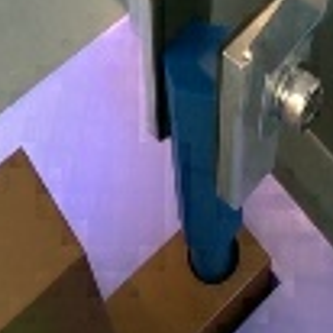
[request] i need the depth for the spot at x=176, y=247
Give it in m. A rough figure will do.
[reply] Roughly 0.19 m
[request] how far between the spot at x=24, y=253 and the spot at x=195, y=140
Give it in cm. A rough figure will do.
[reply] Roughly 5 cm
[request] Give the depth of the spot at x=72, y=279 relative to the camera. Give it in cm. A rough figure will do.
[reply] Roughly 11 cm
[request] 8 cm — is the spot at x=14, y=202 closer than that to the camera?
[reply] No
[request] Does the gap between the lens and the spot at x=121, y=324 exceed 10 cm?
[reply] Yes
